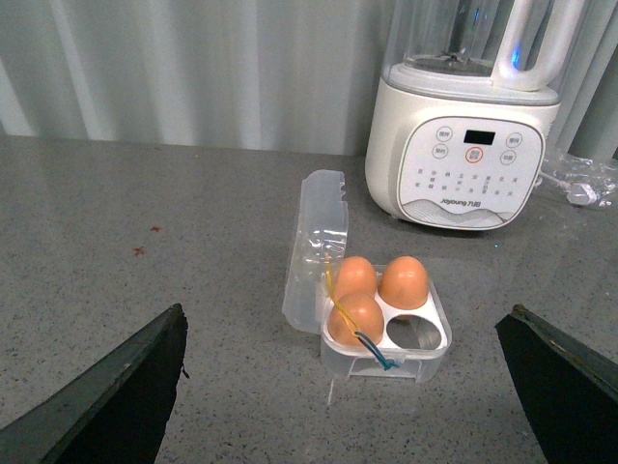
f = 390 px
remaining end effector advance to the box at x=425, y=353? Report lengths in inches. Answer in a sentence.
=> In the gripper's forward direction, the gap from the tips to the box at x=425, y=353 measures 4.8 inches.
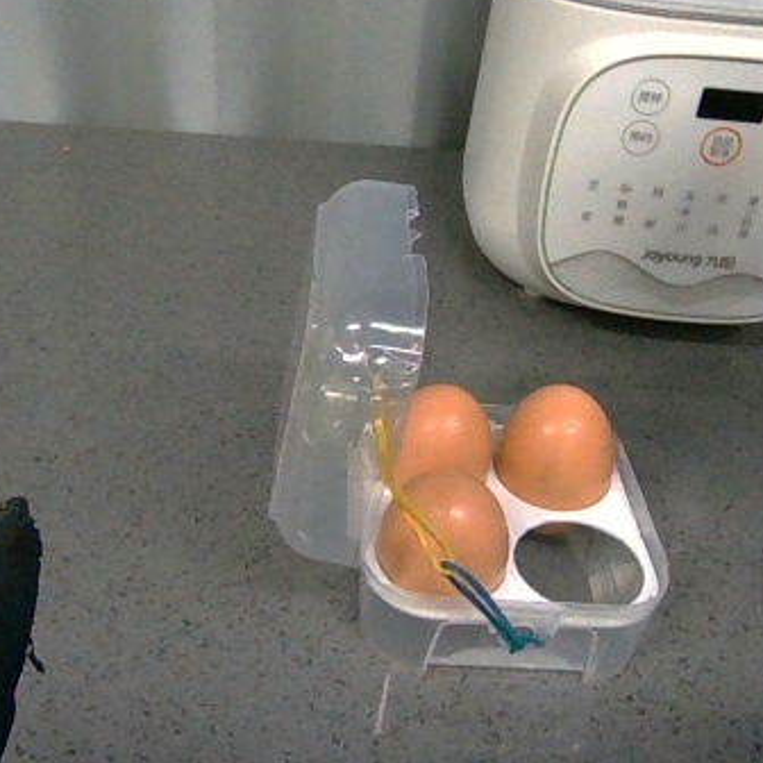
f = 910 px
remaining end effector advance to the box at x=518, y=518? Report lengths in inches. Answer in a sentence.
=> In the gripper's forward direction, the gap from the tips to the box at x=518, y=518 measures 6.2 inches.
